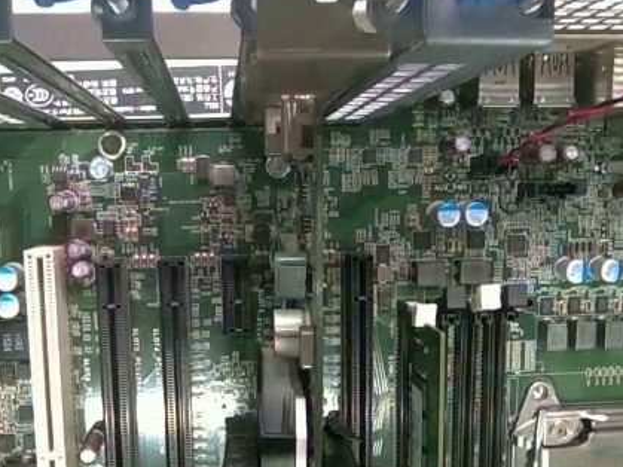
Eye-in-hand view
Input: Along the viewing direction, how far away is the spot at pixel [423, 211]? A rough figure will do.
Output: Around 21 centimetres
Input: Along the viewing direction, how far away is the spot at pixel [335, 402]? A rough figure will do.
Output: Around 20 centimetres
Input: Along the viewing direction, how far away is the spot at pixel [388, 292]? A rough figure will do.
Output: Around 20 centimetres
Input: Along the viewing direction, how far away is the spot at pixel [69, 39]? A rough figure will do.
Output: Around 9 centimetres
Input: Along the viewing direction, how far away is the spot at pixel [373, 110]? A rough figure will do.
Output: Around 17 centimetres
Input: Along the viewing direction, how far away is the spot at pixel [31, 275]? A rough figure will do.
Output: Around 18 centimetres
